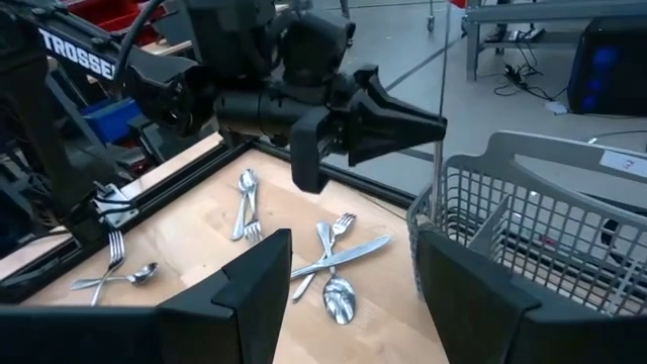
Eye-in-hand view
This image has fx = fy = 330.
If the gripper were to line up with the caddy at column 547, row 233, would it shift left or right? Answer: It's right for the caddy at column 547, row 233.
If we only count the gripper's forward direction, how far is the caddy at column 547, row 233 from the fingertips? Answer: Approximately 7 in.
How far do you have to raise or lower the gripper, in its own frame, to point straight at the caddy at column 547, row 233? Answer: It's 4 in down in the gripper's frame.
